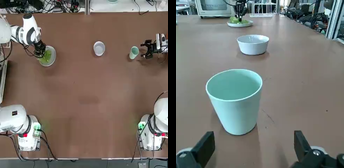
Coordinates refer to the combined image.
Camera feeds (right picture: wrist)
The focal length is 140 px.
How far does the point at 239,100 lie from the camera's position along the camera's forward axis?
6.28 inches

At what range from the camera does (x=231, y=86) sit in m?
0.228

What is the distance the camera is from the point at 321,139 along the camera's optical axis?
0.671ft

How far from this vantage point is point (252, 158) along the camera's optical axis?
0.595 ft

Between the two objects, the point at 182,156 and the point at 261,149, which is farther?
the point at 261,149

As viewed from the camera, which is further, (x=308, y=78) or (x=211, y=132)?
(x=308, y=78)

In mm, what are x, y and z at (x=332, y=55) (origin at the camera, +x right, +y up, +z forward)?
(270, 108, 496)

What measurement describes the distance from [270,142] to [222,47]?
46.4 cm

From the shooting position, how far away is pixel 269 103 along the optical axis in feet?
0.898

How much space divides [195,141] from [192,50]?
16.80 inches

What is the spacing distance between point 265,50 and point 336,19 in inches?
15.20

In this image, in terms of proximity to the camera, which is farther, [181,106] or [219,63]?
[219,63]

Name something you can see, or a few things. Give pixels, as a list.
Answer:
- cup [234, 99]

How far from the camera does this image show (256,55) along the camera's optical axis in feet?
1.607

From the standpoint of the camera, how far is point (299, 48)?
552 millimetres

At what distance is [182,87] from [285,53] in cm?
35.5

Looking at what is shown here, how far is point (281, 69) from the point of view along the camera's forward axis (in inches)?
15.66

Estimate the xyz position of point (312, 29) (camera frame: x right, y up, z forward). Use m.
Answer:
(0.336, 0.350, 0.861)
